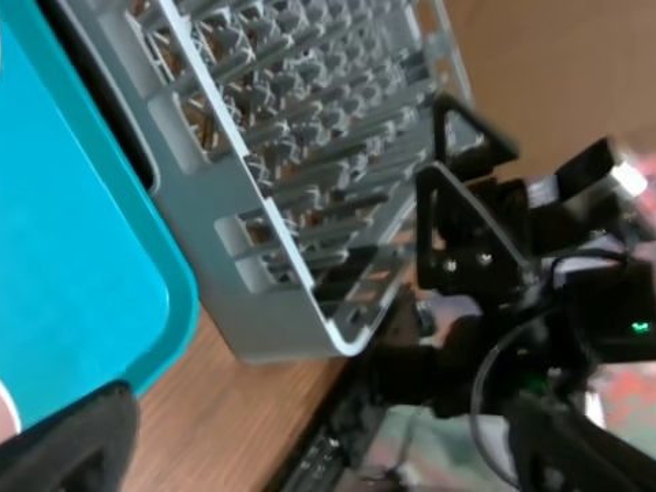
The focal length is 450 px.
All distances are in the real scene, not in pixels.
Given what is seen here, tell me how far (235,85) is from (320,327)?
0.709ft

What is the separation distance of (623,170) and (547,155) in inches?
23.44

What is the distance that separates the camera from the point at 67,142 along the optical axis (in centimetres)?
27.6

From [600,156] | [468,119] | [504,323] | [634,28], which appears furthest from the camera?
[634,28]

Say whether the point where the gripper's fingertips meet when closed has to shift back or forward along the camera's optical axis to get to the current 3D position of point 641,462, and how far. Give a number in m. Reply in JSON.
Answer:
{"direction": "back", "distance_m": 0.033}

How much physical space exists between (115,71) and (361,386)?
0.345 metres

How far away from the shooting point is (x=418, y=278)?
0.275 metres

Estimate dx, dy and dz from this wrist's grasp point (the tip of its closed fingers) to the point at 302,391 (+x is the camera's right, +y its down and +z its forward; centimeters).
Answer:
(-2.2, 10.2, 32.0)

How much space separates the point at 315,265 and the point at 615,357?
0.749ft

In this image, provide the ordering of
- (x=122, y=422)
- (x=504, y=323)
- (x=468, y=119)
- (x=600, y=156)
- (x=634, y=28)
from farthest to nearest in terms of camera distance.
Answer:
(x=634, y=28) > (x=504, y=323) > (x=468, y=119) > (x=600, y=156) > (x=122, y=422)

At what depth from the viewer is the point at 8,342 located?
0.236 metres

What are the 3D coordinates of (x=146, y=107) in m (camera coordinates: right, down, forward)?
(-0.111, -0.085, 0.270)

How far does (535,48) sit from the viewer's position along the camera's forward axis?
2.475ft

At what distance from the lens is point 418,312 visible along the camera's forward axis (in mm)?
586

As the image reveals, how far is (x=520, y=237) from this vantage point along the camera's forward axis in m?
0.277

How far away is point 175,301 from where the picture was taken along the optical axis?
1.035 feet

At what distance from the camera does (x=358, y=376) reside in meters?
0.447

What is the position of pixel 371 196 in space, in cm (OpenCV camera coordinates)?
(4.1, -4.7, 42.2)

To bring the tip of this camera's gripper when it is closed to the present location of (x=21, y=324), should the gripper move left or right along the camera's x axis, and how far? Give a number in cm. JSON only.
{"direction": "left", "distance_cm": 16.8}

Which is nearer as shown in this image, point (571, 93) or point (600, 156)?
point (600, 156)

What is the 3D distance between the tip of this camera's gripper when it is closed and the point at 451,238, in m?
0.195

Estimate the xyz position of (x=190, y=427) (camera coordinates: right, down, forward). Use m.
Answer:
(-0.099, 0.131, 0.317)

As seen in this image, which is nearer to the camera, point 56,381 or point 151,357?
point 56,381

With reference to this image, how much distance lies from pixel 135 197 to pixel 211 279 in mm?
77

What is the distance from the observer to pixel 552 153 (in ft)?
2.641

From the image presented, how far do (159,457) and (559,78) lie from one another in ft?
2.651

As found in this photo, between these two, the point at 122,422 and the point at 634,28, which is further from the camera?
the point at 634,28
